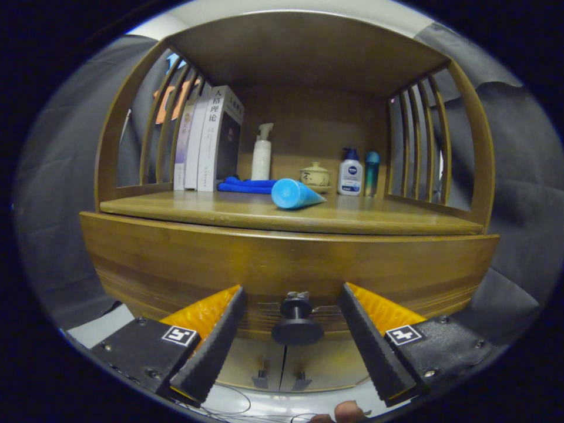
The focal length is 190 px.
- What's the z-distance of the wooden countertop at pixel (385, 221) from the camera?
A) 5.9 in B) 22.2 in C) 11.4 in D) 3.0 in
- A
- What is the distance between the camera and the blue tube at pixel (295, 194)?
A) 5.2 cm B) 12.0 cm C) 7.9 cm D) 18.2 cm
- D
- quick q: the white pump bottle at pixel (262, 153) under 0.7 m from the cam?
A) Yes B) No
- A
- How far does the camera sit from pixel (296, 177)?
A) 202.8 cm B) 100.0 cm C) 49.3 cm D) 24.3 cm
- C
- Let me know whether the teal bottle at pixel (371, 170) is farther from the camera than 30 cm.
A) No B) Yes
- B
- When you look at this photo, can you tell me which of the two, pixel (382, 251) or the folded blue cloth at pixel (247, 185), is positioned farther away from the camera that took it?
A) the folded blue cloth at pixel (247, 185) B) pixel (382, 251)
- A
